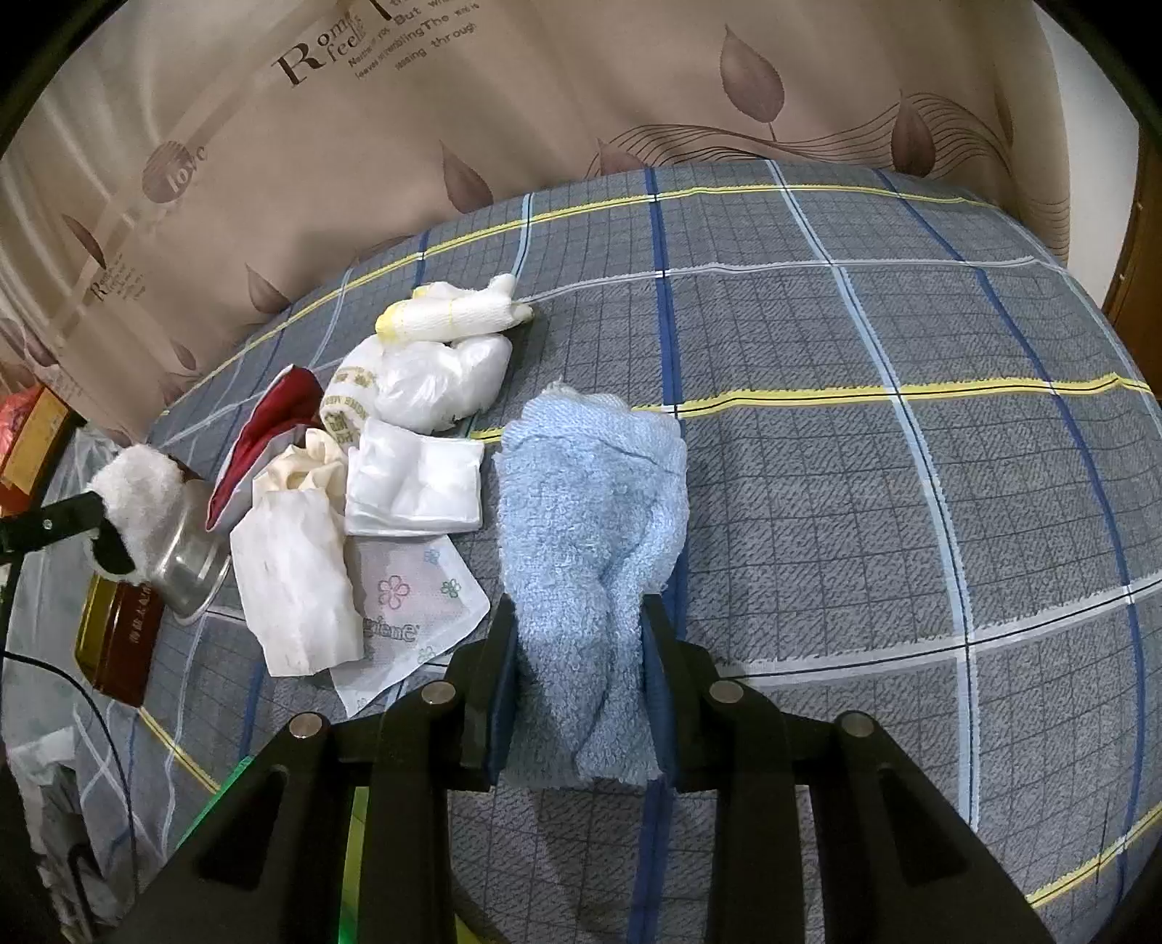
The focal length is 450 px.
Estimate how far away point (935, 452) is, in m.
0.14
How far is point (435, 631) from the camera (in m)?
0.16
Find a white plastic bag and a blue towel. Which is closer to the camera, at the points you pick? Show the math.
White plastic bag: pixel (409, 486), depth: about 18.0 cm
Blue towel: pixel (595, 513), depth: about 11.5 cm
Comparison: 11.5 < 18.0
Closer: blue towel
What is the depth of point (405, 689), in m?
0.15
